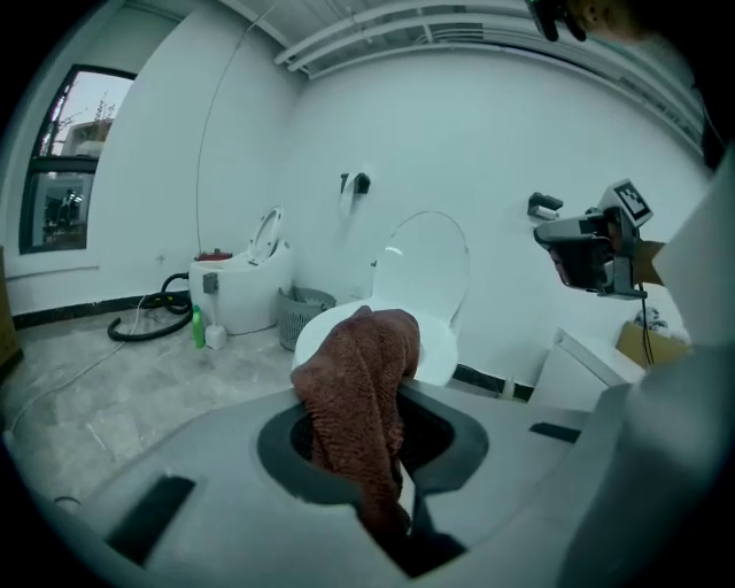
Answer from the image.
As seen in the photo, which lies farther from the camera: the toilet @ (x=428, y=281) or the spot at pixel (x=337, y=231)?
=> spot at pixel (x=337, y=231)
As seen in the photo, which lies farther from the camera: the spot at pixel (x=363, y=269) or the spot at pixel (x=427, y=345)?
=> spot at pixel (x=363, y=269)
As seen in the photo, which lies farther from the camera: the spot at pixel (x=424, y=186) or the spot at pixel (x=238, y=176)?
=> spot at pixel (x=238, y=176)
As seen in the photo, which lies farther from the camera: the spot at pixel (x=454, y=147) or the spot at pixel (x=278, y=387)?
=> spot at pixel (x=454, y=147)
